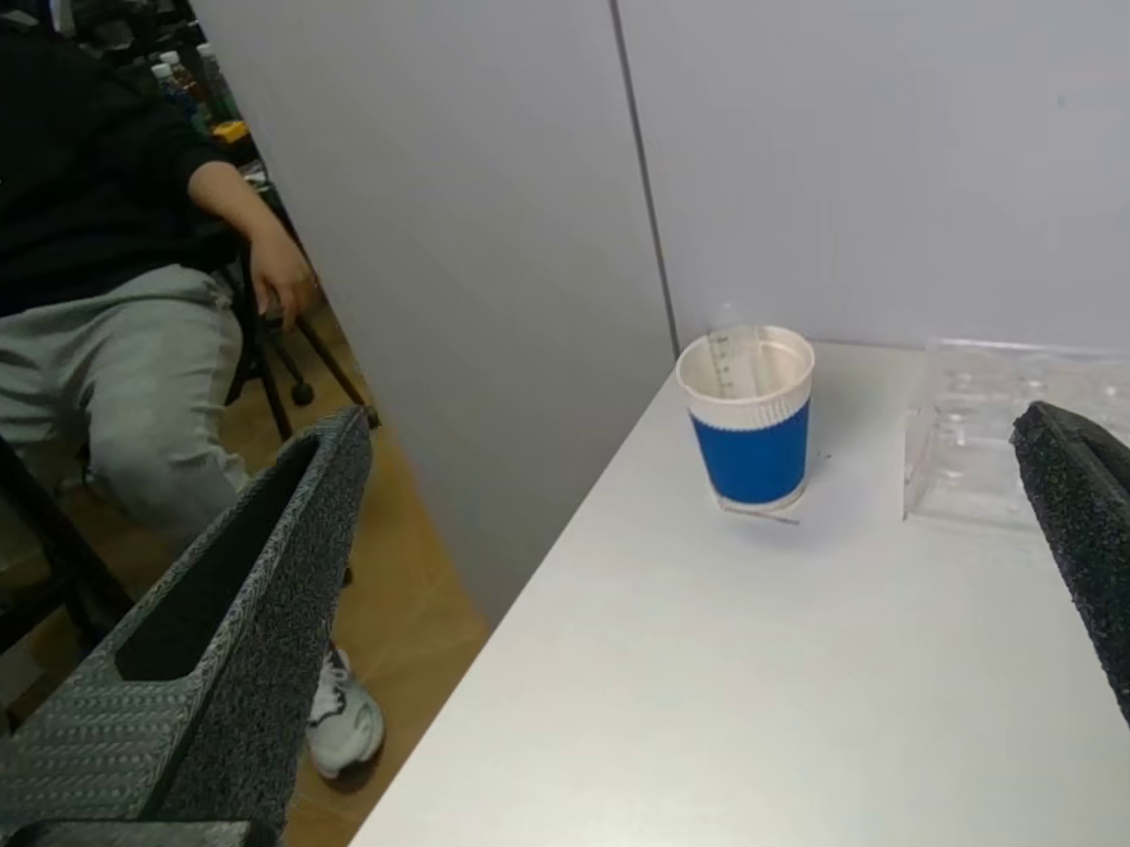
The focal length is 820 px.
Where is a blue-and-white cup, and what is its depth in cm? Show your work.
Pixel: (751, 429)
Opposite edges: (745, 327), (745, 507)
Apparent span = 507 - 327 = 180 px
True span ≈ 11.1 cm
Depth = focal length * true span / apparent span = 820 * 11.1 / 180 = 50.6 cm
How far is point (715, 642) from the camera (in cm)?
44.1
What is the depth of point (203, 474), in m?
1.200
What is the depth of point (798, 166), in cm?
56.5
